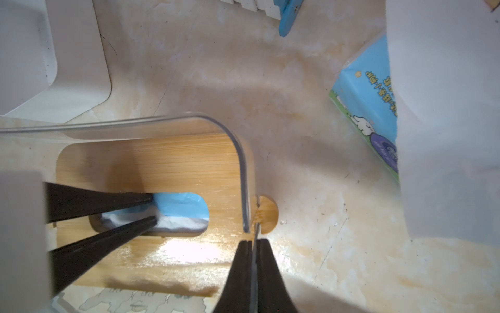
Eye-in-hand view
To be level with the tissue box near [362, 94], the gripper must still advance 7.0cm.
To aim the arm at the tissue box, jog it 7.9cm to the right and 6.7cm up.
